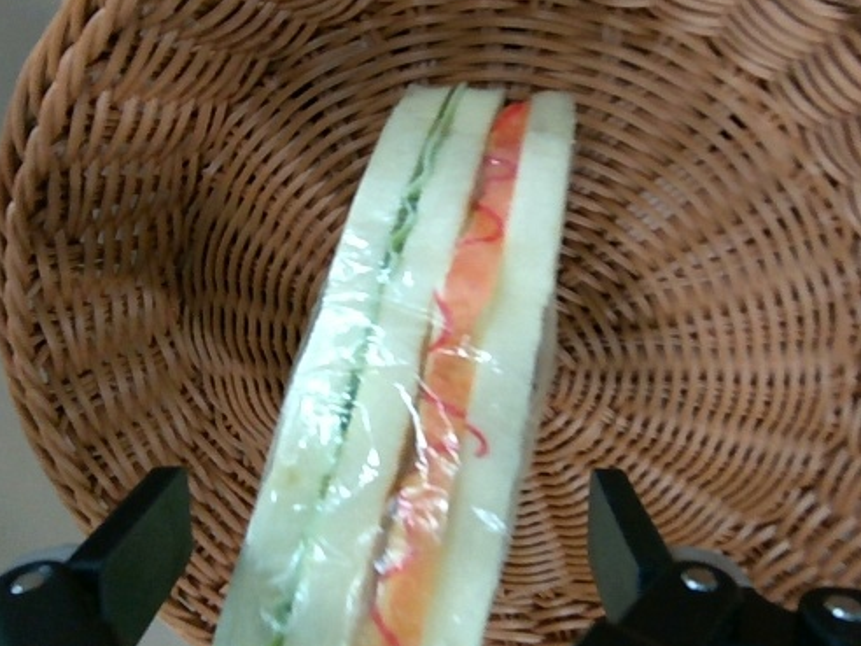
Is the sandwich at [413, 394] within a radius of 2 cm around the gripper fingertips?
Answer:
No.
